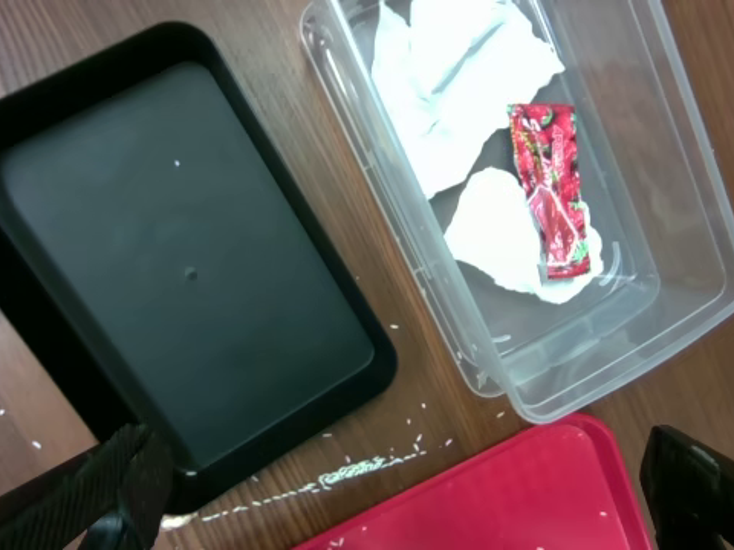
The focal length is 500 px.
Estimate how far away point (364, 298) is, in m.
0.368
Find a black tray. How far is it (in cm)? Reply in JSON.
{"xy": [107, 191], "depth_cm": 32.8}
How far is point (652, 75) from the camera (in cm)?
32.3
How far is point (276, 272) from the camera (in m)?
0.356
